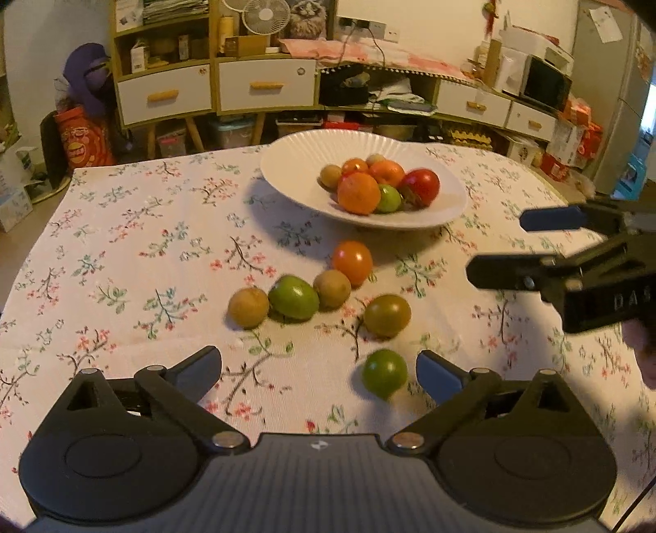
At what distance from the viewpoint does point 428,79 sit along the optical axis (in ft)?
3.451

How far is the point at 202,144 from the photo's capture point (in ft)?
3.628

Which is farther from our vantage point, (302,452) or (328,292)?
(328,292)

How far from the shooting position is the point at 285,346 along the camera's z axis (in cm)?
19.3

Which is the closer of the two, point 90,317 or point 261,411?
point 261,411

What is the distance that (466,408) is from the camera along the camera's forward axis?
0.068 m

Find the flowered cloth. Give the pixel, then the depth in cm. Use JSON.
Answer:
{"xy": [123, 246], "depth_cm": 24.1}

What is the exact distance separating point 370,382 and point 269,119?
3.899 ft

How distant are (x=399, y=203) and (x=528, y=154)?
66.89 inches

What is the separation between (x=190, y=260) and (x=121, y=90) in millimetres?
1066

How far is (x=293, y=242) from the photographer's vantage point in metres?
0.262

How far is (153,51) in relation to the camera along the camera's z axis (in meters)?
0.797

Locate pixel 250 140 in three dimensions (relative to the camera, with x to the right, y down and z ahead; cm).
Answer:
(-27.7, -57.0, 112.9)

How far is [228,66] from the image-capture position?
2.797ft

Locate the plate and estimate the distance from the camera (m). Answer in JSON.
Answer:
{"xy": [287, 164], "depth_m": 0.298}

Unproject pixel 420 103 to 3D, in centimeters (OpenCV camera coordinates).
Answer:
(43.0, -74.8, 108.2)

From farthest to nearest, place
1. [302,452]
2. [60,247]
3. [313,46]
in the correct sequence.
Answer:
[313,46]
[60,247]
[302,452]

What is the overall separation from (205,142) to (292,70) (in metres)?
0.466

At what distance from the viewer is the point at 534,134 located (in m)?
1.273
